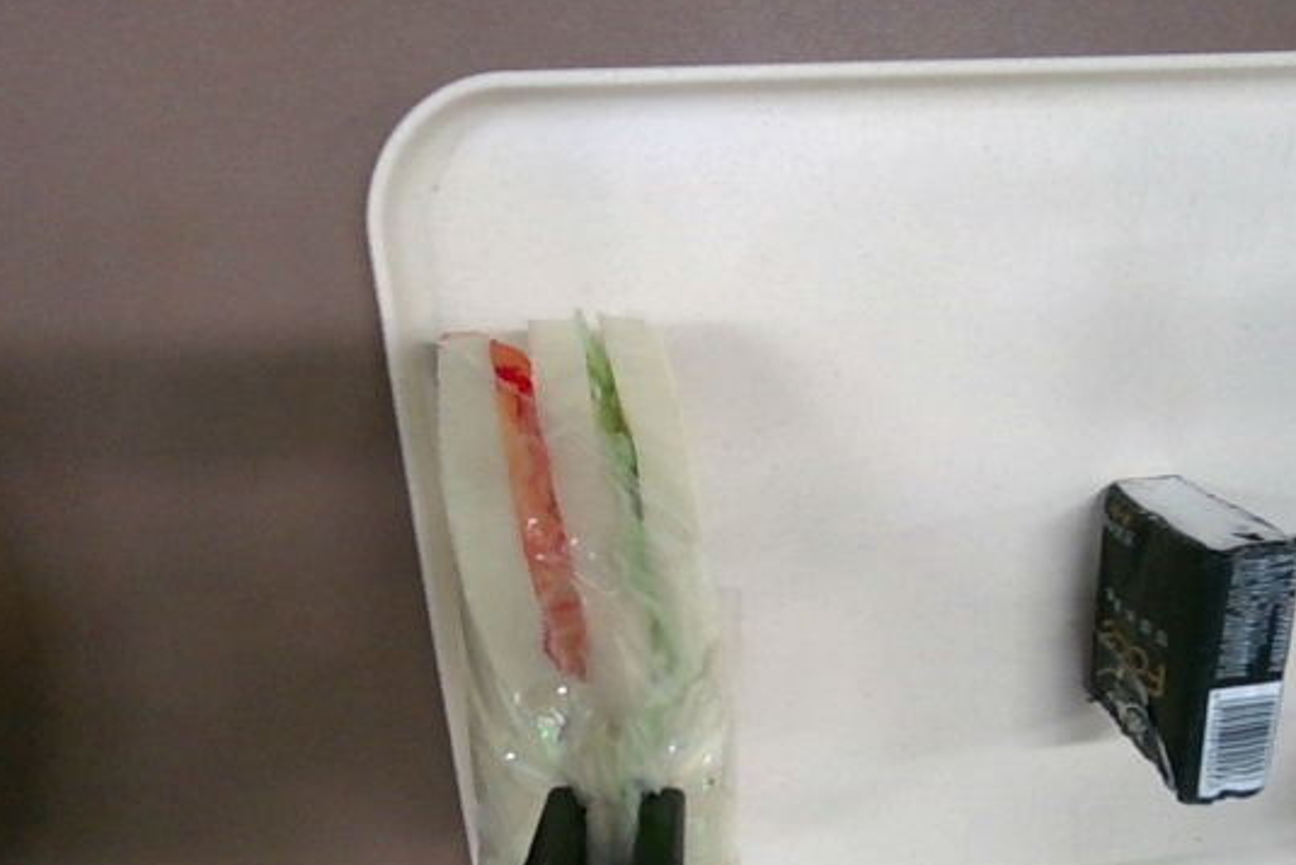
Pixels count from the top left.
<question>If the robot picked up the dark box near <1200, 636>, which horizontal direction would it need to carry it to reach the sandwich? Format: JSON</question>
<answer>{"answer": "left"}</answer>
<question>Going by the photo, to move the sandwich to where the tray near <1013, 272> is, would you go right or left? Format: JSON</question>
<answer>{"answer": "right"}</answer>
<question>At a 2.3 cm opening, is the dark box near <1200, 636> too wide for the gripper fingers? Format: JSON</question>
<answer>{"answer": true}</answer>
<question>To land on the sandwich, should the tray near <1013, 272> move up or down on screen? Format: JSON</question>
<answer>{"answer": "down"}</answer>
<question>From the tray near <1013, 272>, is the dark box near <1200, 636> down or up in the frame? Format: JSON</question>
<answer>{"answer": "down"}</answer>
